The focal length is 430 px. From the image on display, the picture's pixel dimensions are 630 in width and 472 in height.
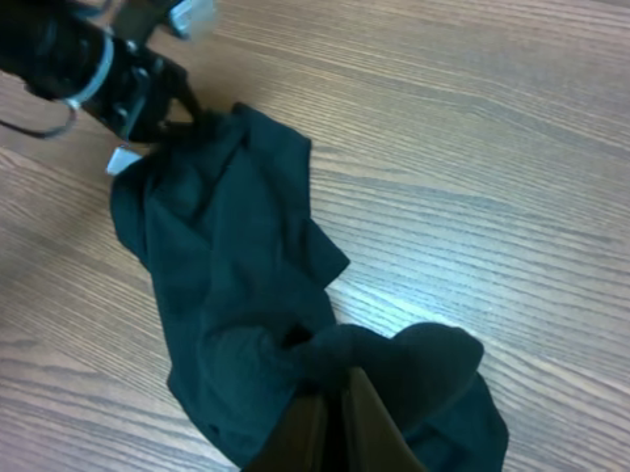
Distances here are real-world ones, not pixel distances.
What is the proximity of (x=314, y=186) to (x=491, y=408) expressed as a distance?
24.9cm

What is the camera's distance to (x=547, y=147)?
0.395 meters

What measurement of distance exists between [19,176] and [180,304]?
0.838 ft

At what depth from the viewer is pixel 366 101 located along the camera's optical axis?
43.8 centimetres

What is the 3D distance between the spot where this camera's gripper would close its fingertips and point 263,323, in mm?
265

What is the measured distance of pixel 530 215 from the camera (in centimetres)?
37.9

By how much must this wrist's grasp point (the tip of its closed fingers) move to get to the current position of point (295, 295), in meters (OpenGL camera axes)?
(-0.020, -0.017, -0.277)

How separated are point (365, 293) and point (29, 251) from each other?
1.135 feet

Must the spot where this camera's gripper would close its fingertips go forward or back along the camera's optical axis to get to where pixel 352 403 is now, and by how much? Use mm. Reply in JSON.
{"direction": "back", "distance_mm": 22}

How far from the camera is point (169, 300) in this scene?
388 millimetres

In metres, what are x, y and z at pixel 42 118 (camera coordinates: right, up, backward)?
(-0.309, 0.134, -0.494)

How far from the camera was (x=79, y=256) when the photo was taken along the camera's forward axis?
43.7 centimetres

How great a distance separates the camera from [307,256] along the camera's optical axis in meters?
0.395

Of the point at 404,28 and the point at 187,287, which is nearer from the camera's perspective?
the point at 187,287

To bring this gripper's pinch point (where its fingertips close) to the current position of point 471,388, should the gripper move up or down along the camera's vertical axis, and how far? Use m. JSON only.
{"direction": "down", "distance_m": 0.089}

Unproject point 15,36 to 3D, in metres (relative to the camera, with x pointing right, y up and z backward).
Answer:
(-0.175, 0.117, -0.254)

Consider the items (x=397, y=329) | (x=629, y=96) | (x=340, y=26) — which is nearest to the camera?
(x=397, y=329)

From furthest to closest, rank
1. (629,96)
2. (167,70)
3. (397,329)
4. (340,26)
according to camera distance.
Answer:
1. (340,26)
2. (629,96)
3. (397,329)
4. (167,70)

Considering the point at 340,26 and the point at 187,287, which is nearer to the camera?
the point at 187,287

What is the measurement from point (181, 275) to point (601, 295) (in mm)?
369

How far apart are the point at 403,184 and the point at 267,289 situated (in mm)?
162

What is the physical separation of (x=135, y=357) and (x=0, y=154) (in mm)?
291

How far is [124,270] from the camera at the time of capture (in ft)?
1.394

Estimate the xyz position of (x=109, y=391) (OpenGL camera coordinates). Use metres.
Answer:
(-0.186, -0.141, -0.393)

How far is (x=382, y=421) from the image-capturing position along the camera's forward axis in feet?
0.217

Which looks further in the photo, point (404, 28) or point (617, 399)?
point (404, 28)

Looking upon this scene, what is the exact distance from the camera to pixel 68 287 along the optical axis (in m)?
0.429
